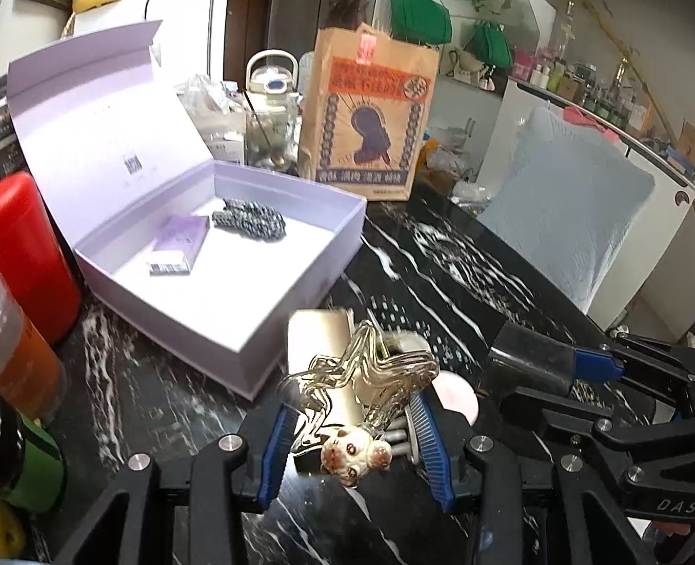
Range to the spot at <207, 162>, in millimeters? Depth: 365 millimeters.
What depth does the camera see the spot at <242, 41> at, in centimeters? 276 centimeters from the camera.
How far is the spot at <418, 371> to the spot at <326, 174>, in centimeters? They're about 34 centimeters apart.
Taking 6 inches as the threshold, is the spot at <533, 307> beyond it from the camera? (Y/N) Y
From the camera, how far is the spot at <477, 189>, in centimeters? 162 centimeters.
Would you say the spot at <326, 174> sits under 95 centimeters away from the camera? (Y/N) Y
